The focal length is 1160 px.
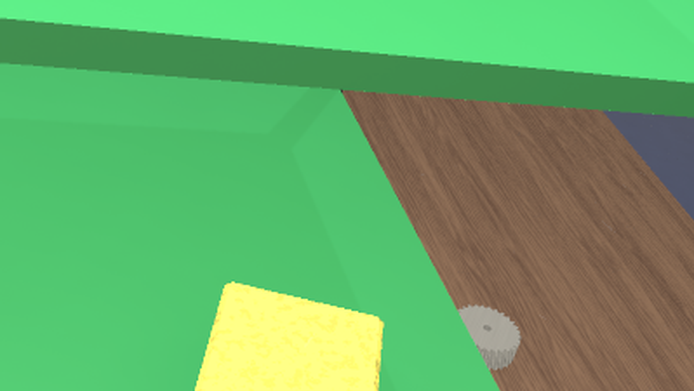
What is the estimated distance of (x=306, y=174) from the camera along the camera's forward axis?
0.584 meters

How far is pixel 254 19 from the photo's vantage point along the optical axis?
0.776 ft

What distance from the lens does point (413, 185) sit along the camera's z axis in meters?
1.020

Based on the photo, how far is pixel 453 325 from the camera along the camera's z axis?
0.510 metres

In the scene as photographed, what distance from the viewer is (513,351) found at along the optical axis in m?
0.840

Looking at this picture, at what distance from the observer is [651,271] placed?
997mm

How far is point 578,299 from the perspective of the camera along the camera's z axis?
93.5 centimetres

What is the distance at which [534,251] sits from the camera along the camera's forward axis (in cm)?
98.0

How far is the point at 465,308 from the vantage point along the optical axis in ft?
2.819
